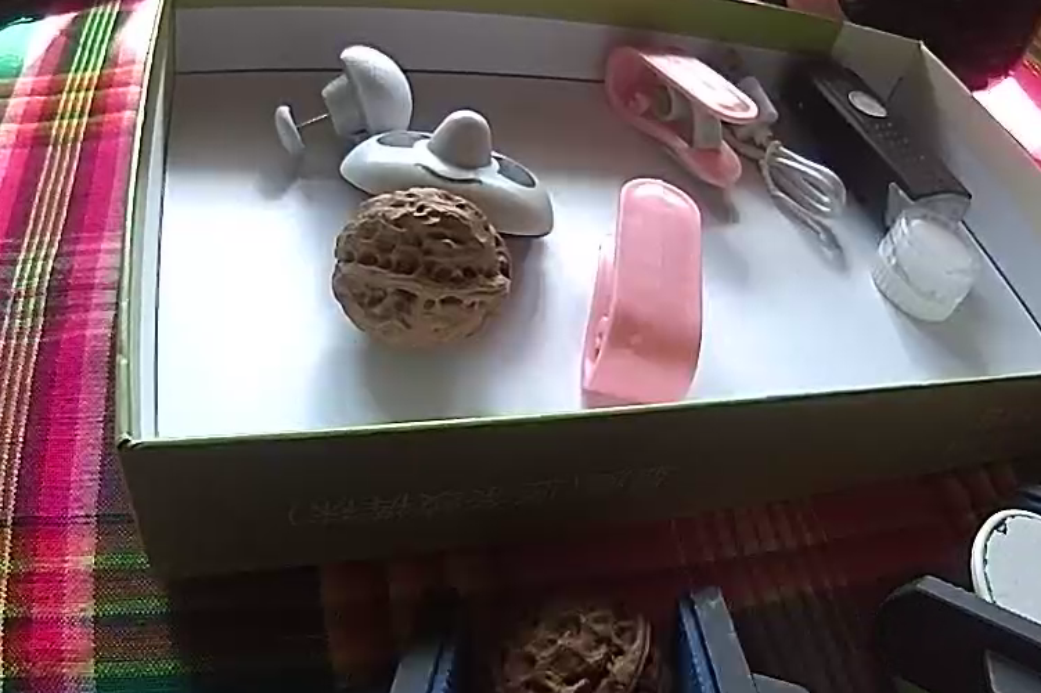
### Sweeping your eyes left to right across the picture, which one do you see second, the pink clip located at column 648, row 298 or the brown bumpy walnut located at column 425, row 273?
the pink clip

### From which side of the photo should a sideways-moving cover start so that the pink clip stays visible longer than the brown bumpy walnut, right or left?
left

